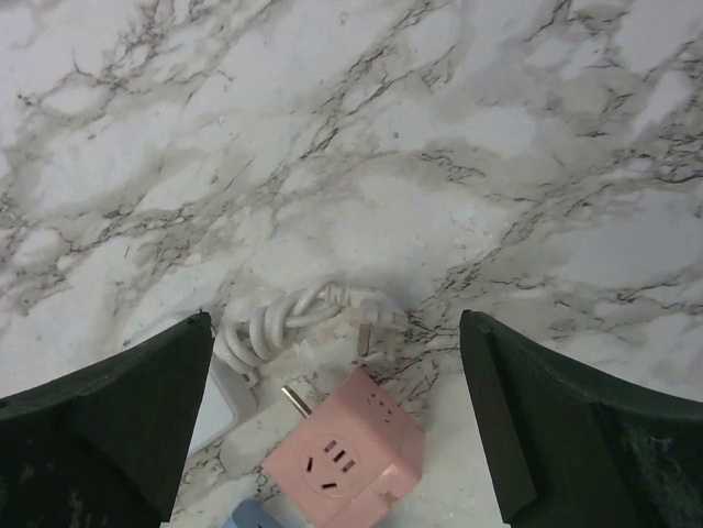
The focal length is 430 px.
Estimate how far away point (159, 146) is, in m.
0.298
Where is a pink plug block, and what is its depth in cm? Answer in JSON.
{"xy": [349, 461], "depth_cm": 20.6}
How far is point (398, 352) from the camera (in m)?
0.263
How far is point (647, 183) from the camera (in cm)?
23.8
